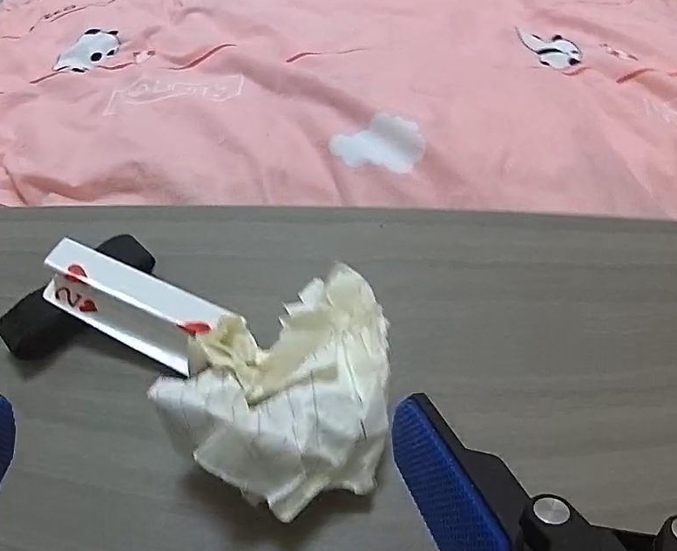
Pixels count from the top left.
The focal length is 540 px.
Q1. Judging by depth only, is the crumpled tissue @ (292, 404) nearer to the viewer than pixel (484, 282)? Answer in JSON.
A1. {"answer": true}

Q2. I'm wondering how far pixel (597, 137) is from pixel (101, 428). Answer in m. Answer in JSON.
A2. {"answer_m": 0.431}

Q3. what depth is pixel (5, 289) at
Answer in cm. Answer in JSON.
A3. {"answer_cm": 23.0}

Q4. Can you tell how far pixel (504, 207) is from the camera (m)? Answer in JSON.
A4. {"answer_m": 0.363}

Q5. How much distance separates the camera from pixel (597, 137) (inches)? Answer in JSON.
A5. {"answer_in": 16.4}

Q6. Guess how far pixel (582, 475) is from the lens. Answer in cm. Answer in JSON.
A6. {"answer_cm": 17.5}

